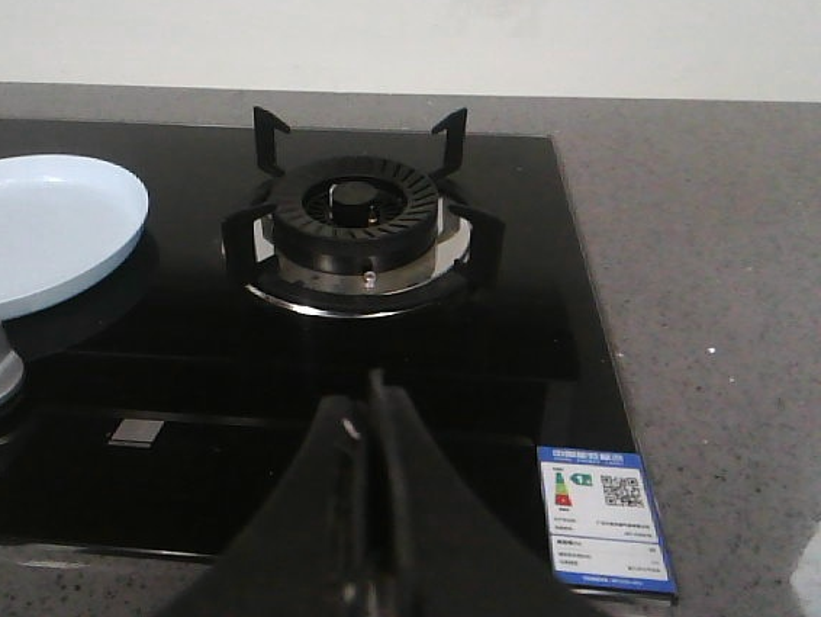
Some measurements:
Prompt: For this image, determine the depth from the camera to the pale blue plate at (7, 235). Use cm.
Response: 48.3 centimetres

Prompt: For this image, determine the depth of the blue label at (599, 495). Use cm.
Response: 31.1 centimetres

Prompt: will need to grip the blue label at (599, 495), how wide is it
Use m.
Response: 0.048 metres

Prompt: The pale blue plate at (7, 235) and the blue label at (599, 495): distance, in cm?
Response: 39.7 centimetres

